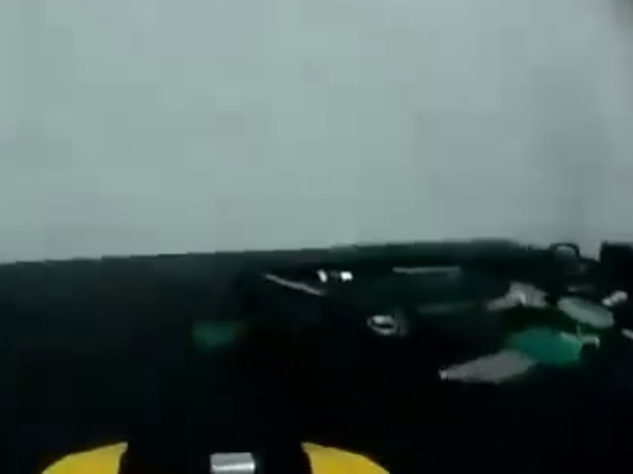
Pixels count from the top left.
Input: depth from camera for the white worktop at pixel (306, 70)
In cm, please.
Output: ~58.3 centimetres.
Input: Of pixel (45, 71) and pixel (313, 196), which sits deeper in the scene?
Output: Pixel (313, 196).
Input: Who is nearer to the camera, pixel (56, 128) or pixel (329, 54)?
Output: Pixel (56, 128).
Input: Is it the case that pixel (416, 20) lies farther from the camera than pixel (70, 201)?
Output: Yes.
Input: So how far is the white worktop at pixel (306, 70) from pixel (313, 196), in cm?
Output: ~21.3 centimetres.
